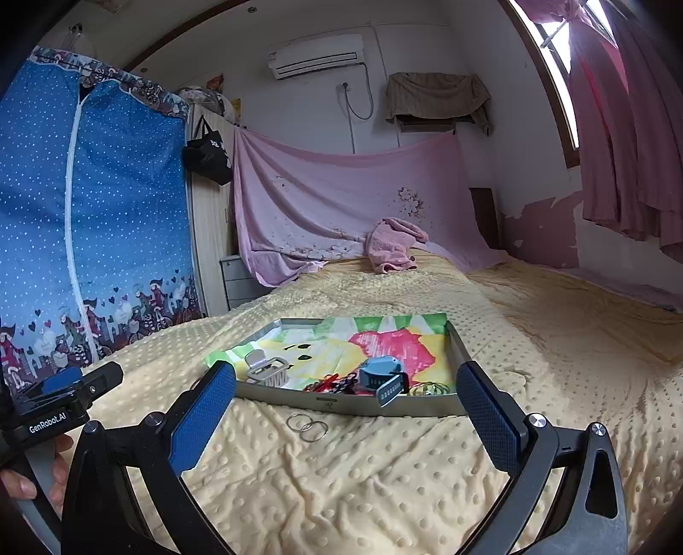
> Can you tell how far point (491, 133) is from the camera? Reply in plain English.
Looks like 1.44 meters.
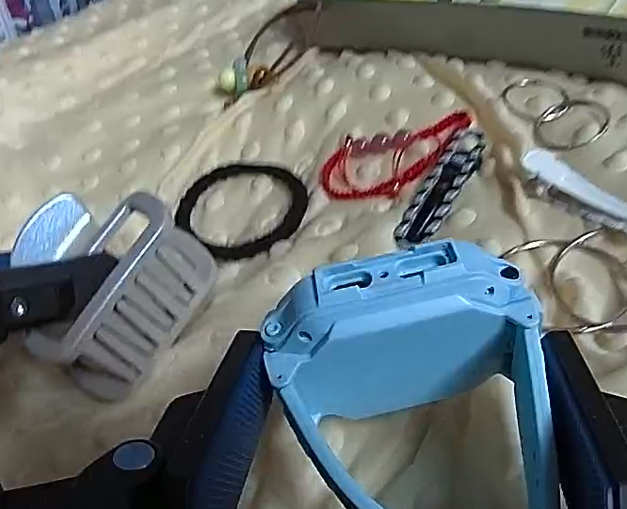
> Can you tell how far point (313, 442) is from the camera? Reply in plain English.
Looks like 0.10 meters.
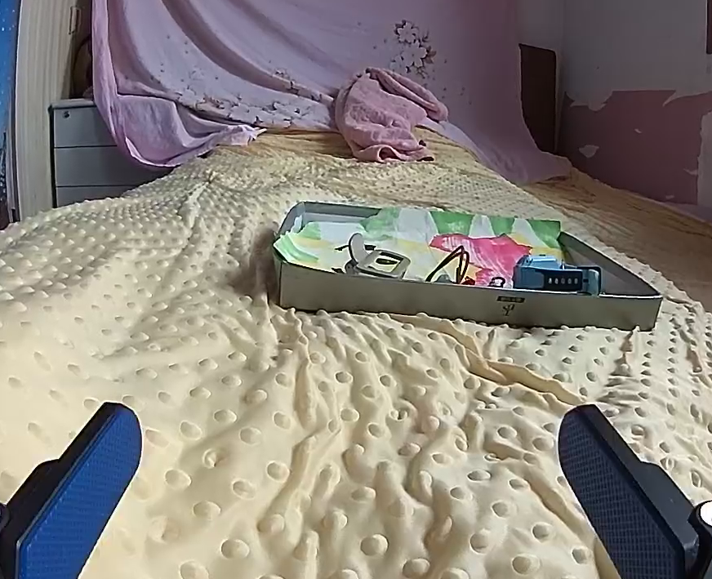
> Can you tell how far point (1, 233) is from the camera? Reply in plain English.
Looks like 0.40 meters.
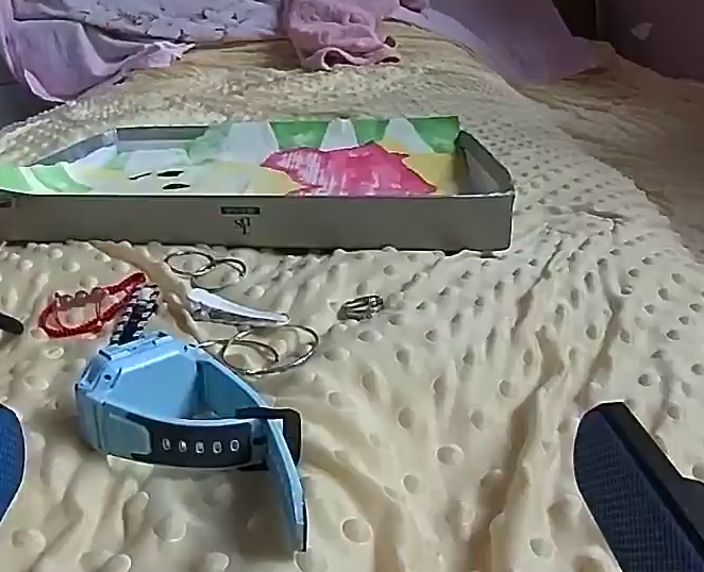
> Can you tell how far point (107, 47) is from the camera? Reply in plain English.
Looks like 1.42 meters.
